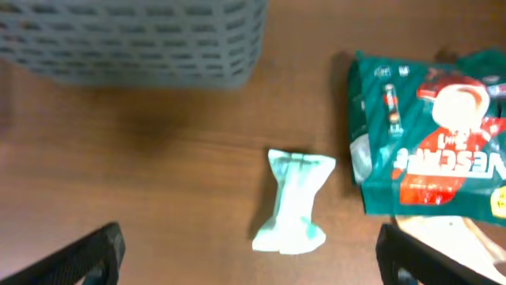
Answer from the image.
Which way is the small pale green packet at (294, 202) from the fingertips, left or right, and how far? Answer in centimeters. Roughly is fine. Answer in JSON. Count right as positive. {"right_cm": 5}
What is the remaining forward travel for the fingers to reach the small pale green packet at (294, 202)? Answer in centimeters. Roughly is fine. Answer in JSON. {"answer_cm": 17}
